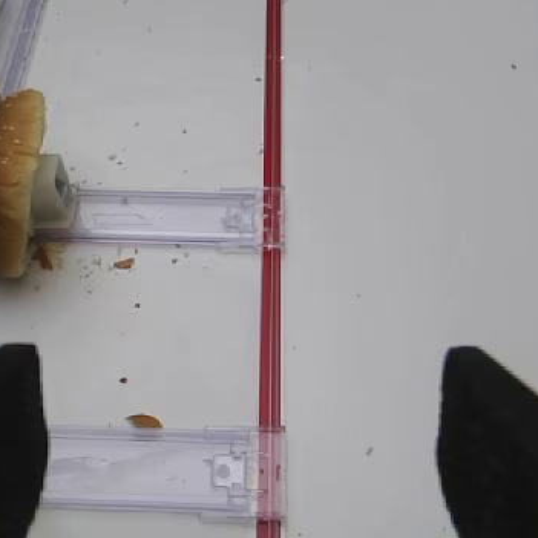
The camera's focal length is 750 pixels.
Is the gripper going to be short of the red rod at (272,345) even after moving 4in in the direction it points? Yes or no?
Yes
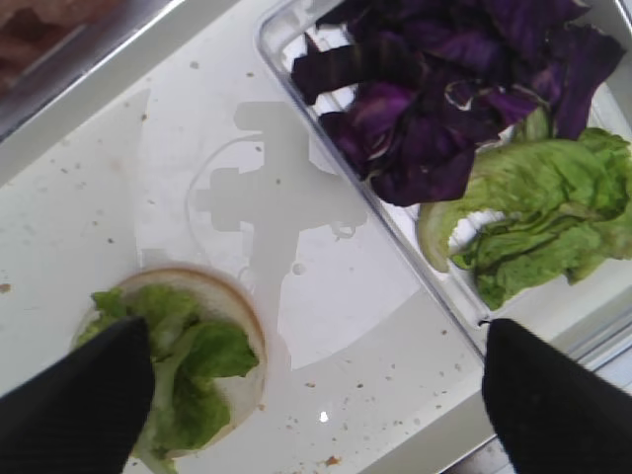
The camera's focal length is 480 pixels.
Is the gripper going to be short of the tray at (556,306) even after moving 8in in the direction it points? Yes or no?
No
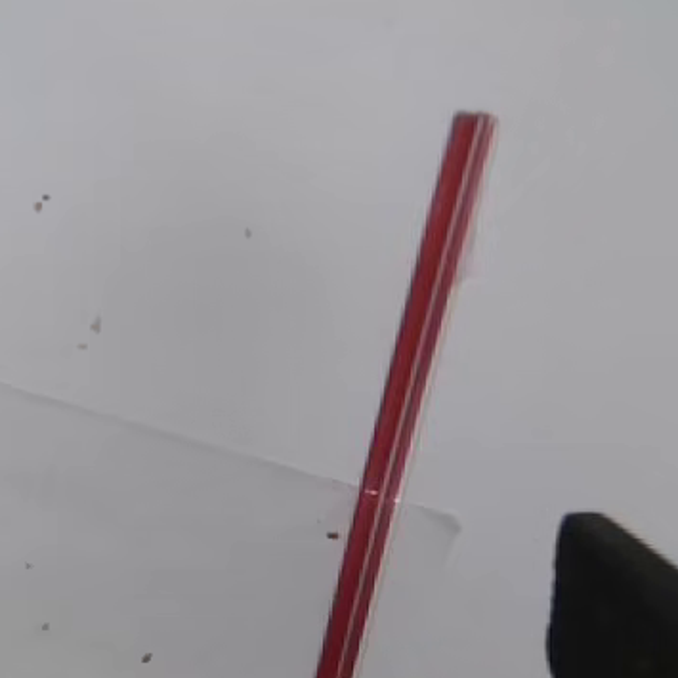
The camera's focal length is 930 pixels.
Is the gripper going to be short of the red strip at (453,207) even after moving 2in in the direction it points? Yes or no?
Yes
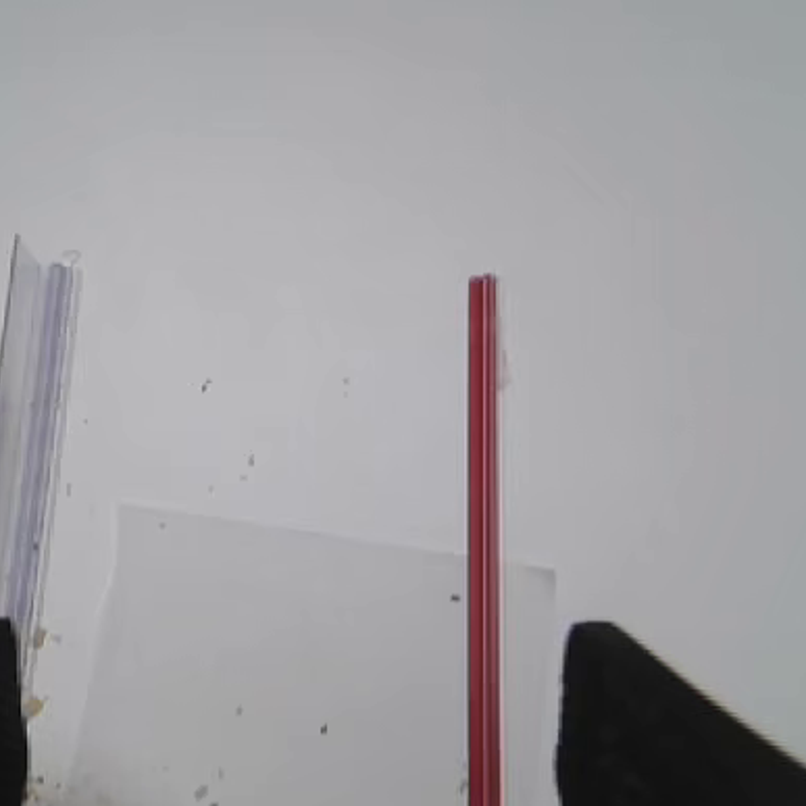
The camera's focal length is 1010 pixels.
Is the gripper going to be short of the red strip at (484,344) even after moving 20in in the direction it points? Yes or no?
No
